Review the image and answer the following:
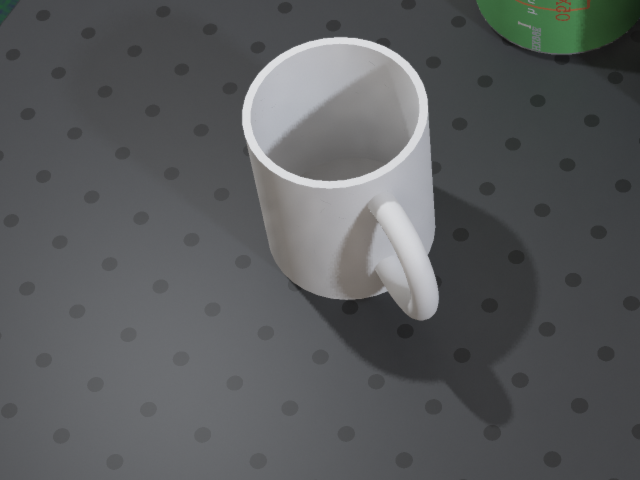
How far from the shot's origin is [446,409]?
0.627 m

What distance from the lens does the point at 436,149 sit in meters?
0.689

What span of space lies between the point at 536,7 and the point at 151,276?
188 millimetres

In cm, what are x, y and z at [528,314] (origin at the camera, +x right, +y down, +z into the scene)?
(7.9, 2.8, 64.5)

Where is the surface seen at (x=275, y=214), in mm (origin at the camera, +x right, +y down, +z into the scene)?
(-16, -9, 624)

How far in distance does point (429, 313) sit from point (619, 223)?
0.102 m

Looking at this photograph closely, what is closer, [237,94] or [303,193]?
[303,193]

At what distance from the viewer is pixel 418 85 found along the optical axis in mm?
610

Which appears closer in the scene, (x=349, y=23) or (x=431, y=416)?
(x=431, y=416)

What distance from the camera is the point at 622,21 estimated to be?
27.42 inches

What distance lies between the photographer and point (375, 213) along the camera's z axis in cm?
59.7

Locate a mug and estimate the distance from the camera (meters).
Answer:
(338, 137), 0.673 meters

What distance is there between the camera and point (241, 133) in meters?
0.702

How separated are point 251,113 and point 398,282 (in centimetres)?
8.4

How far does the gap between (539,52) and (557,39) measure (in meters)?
0.012

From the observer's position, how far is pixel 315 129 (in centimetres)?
66.5

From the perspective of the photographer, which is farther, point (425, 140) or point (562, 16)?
point (562, 16)

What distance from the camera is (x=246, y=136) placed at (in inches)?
23.80
